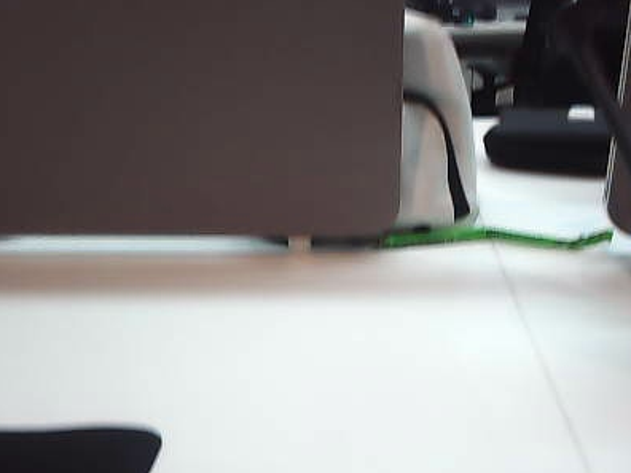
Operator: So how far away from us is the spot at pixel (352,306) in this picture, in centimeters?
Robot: Depth: 62.2 cm.
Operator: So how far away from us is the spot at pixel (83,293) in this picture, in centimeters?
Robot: Depth: 66.3 cm.
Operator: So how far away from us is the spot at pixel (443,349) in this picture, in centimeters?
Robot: Depth: 54.6 cm.
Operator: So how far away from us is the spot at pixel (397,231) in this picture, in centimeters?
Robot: Depth: 76.5 cm.
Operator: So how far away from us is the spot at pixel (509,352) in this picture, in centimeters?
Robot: Depth: 53.8 cm.
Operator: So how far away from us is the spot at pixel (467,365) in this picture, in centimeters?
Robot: Depth: 52.1 cm.
